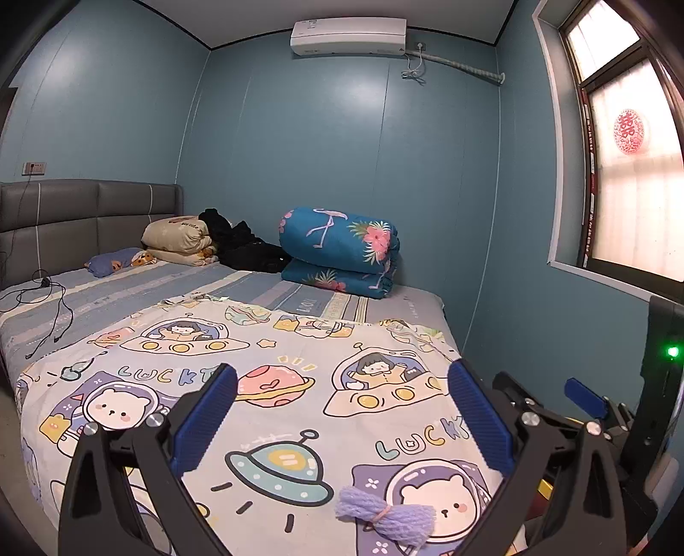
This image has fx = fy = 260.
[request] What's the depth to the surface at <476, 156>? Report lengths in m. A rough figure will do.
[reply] 1.5m.
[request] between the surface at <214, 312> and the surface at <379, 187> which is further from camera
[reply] The surface at <379, 187>.
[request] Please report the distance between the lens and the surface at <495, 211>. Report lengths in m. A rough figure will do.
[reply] 1.5m.
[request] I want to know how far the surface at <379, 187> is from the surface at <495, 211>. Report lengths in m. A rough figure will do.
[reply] 0.8m.
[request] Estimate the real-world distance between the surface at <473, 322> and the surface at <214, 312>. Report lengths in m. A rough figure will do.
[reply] 1.7m.
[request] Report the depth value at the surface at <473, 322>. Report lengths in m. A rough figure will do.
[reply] 1.7m.
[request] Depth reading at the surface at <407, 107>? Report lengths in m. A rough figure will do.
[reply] 1.5m.
